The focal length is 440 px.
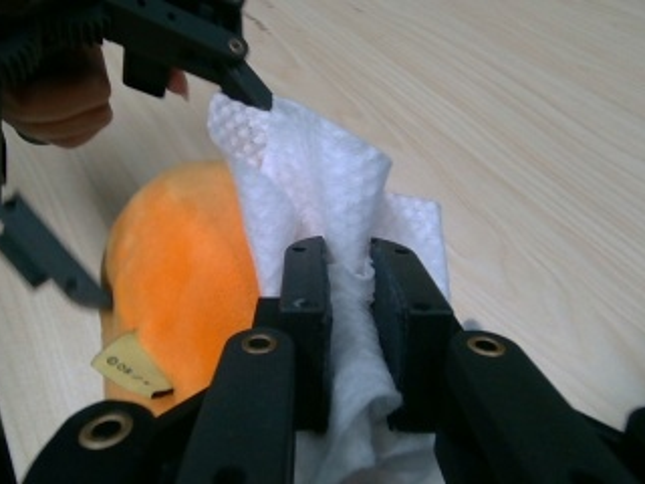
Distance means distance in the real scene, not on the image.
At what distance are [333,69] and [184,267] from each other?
26.6cm

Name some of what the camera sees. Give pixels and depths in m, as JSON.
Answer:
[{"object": "small yellow tag", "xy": [132, 366], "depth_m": 0.097}, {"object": "white wet wipe", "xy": [329, 190], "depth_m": 0.124}, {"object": "fruit", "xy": [178, 273], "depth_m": 0.111}]

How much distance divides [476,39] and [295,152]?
0.917ft

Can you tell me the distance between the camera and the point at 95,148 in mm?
292

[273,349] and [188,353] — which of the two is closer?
[273,349]

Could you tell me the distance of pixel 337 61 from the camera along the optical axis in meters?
0.34

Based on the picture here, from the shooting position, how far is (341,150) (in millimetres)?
130

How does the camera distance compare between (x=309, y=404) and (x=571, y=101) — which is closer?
(x=309, y=404)

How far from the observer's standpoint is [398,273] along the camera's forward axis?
0.09 meters

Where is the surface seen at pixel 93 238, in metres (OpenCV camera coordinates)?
(-0.132, -0.002, 0.247)

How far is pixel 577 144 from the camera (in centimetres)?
28.4

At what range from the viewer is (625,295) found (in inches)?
8.76

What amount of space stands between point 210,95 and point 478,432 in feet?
1.02

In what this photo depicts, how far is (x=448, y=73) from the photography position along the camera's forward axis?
1.079ft

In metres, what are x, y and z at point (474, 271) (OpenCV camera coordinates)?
(0.079, 0.015, 0.231)

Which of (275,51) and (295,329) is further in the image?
(275,51)

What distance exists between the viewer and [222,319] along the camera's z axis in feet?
0.34

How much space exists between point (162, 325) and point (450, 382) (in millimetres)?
67
